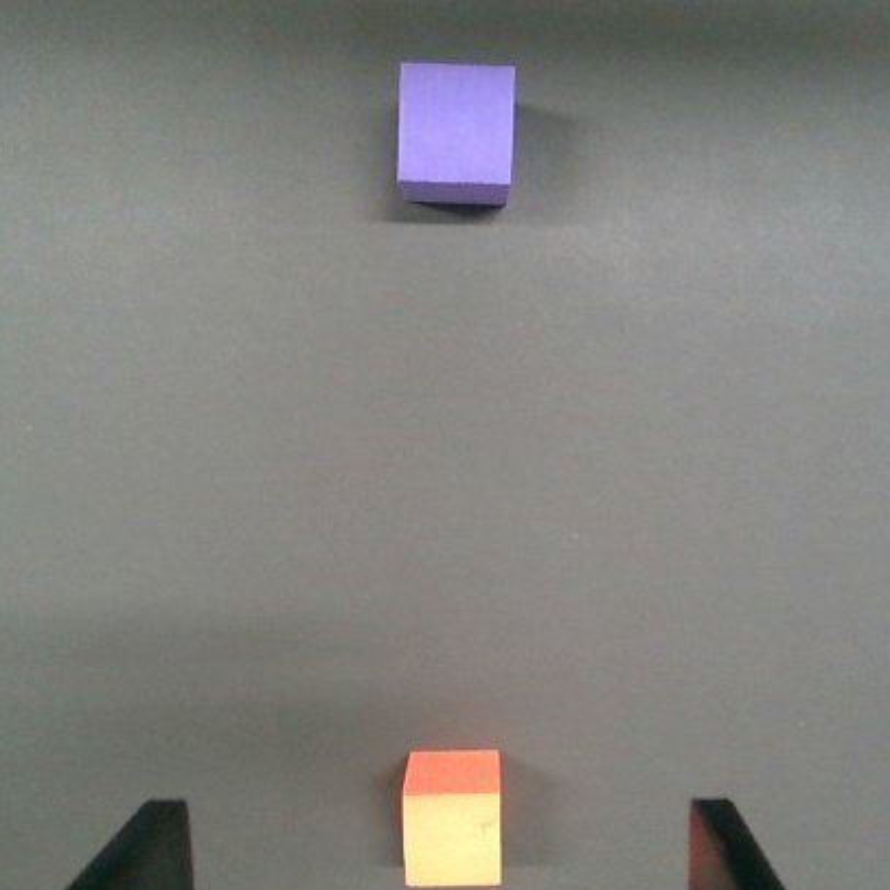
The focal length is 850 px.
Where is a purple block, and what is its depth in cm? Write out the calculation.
Pixel: (457, 108)
Endpoints: (400, 132), (512, 135)
Size in the image = sqrt((512 - 400)^2 + (135 - 132)^2) = 112 px
Actual size ≈ 5.9 cm
Depth = focal length * actual size / size in the image = 850 * 5.9 / 112 = 44.8 cm
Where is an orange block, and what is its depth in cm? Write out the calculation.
Pixel: (452, 799)
Endpoints: (449, 750), (453, 886)
Size in the image = sqrt((453 - 449)^2 + (886 - 750)^2) = 136 px
Actual size ≈ 8.4 cm
Depth = focal length * actual size / size in the image = 850 * 8.4 / 136 = 52.5 cm
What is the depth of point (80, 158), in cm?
50.9
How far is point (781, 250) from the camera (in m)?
0.52
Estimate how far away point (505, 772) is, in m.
0.58
